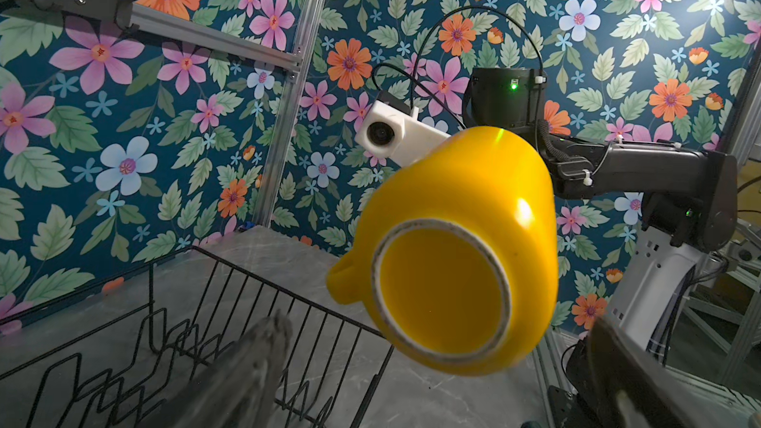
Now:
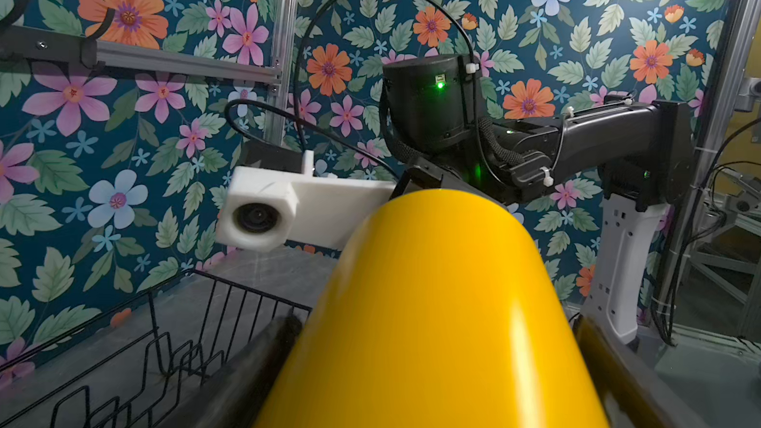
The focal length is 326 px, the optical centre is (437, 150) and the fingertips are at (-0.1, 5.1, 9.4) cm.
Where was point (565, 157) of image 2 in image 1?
[605, 171]
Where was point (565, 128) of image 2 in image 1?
[611, 148]
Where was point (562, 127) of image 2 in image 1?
[608, 146]
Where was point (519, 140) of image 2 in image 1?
[568, 145]
